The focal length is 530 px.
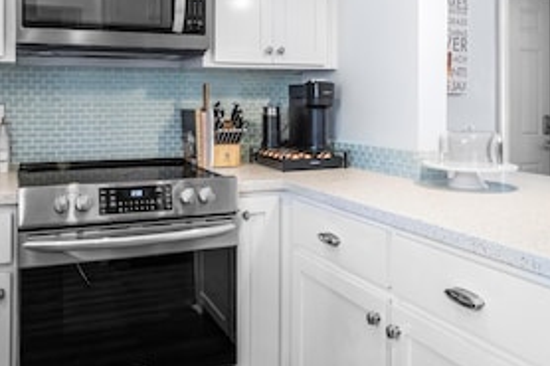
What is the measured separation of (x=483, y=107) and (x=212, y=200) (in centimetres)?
229

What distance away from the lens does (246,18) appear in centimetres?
235

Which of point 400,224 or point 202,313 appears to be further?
point 202,313

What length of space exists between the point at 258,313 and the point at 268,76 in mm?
1217

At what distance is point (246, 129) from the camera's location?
2681mm

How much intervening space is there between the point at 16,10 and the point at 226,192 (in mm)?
1044

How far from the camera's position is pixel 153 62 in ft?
7.84

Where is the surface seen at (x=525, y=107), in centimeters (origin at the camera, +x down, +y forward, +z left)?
(-60, 423, -184)

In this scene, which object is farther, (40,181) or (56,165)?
(56,165)

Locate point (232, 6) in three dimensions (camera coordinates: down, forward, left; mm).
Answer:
(-803, 2310, 201)

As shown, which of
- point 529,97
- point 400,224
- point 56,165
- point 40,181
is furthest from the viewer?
point 529,97

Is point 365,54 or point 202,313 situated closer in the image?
point 202,313

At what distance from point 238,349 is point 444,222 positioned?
1.02 meters

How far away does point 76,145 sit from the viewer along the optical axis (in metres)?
2.31

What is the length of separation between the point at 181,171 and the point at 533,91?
10.3 feet

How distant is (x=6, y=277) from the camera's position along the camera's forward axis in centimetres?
168

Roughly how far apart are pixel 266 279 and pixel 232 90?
101 cm

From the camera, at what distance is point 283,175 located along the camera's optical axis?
2.19m

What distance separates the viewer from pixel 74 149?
91.0 inches

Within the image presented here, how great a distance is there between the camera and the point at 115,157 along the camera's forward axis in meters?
2.40

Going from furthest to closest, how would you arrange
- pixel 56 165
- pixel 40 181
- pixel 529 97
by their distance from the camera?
pixel 529 97
pixel 56 165
pixel 40 181

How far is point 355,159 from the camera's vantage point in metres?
2.49

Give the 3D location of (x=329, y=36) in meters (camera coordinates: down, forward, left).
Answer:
(-0.72, 2.56, -0.25)
